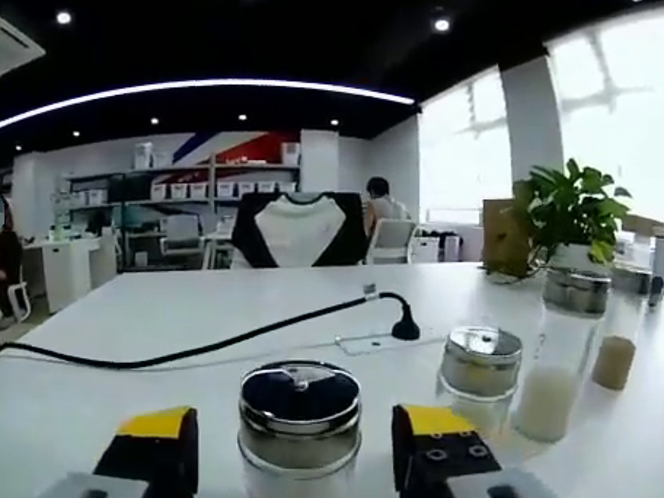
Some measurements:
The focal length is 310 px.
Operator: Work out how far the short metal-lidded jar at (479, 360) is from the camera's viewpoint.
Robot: About 126 mm.
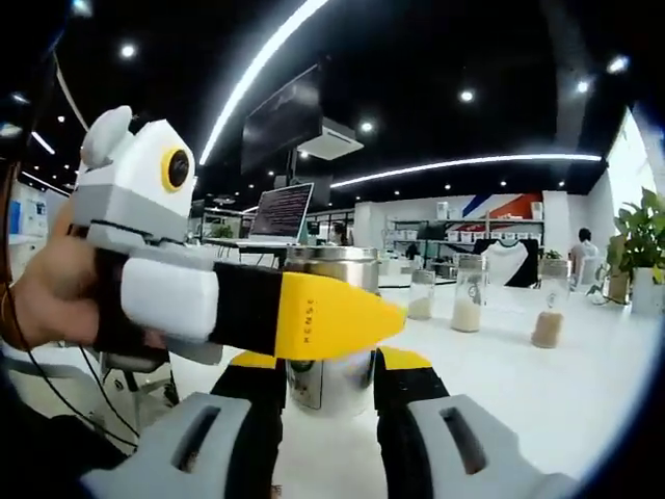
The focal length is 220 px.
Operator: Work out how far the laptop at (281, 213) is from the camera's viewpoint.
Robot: About 878 mm.
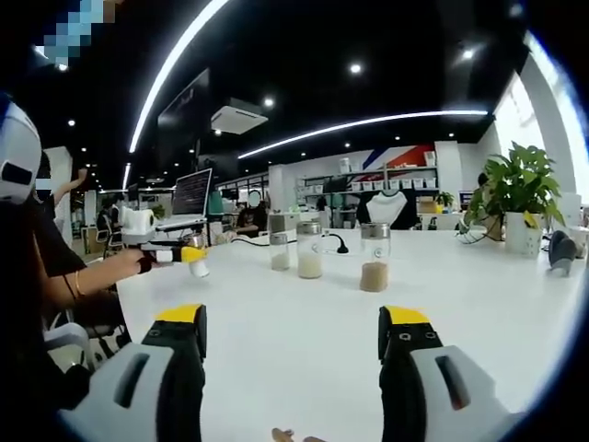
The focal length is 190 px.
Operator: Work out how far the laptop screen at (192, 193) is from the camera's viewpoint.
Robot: About 891 mm.
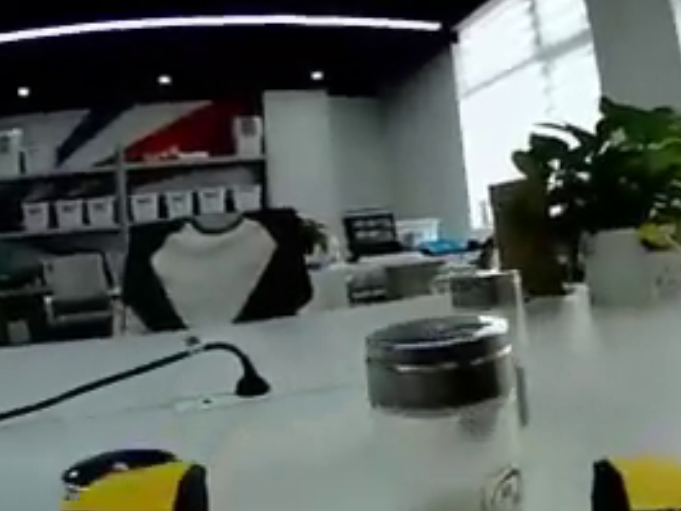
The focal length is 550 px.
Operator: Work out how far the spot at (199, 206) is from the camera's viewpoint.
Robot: About 4912 mm.
